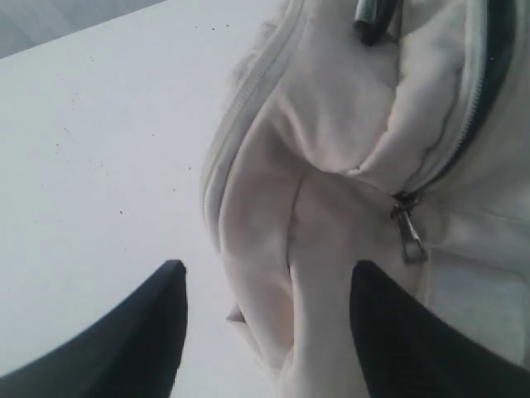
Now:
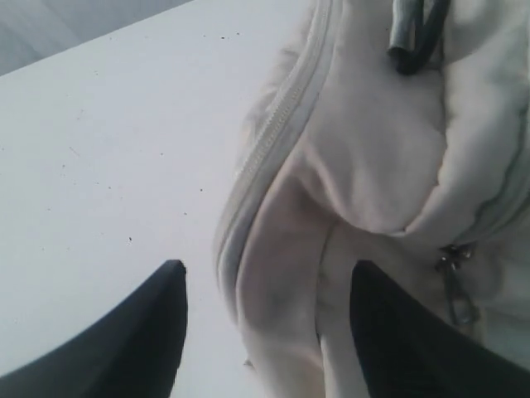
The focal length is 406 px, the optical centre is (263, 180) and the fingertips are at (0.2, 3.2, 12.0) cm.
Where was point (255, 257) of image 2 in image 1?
[236, 192]
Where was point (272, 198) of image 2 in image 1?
[250, 138]
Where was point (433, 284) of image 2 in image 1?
[389, 229]
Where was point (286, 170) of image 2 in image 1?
[262, 114]
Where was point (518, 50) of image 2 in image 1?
[458, 23]
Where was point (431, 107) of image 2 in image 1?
[388, 71]
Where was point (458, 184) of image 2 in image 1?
[403, 128]
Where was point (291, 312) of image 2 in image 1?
[266, 244]
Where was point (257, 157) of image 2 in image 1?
[238, 102]
